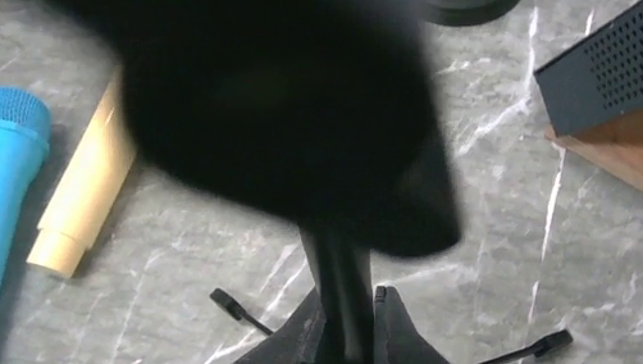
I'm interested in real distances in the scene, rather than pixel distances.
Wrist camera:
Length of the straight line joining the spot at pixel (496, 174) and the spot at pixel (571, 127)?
Around 5.5 cm, point to point.
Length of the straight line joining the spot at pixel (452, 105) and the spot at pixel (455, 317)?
Around 15.0 cm, point to point.
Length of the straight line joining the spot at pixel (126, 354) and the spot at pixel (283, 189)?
Around 27.8 cm, point to point.
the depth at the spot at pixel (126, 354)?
It's about 31.6 cm away.
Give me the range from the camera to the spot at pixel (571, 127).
31.5 cm.
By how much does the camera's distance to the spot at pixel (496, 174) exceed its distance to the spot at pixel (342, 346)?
Roughly 22.6 cm.
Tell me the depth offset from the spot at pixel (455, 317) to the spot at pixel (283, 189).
Depth difference is -22.7 cm.
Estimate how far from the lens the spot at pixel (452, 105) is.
38.1 cm or so.
